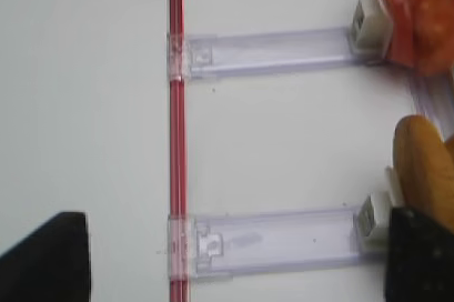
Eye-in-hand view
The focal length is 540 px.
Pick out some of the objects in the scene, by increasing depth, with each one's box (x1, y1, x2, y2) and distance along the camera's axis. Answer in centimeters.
- clear plastic strip: [171, 209, 381, 280]; 32.7 cm
- clear plastic strip: [183, 28, 381, 79]; 39.6 cm

